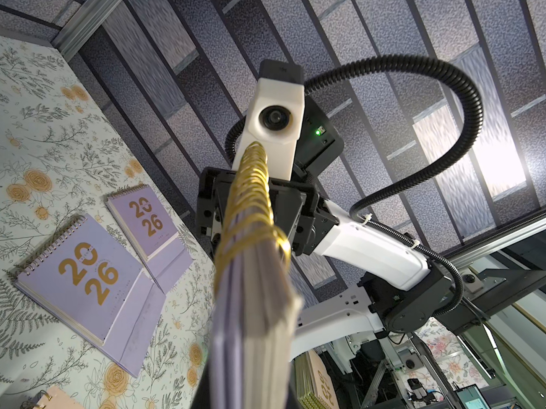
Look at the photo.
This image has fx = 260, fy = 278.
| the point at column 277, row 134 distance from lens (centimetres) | 16.9 |
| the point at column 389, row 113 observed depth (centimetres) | 67.5 |
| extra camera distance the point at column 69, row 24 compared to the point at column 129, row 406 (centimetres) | 23.5 |
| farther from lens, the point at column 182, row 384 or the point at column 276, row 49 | point at column 276, row 49 |
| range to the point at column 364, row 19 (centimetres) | 60.9 |
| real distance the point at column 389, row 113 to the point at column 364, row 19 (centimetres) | 20.7 |
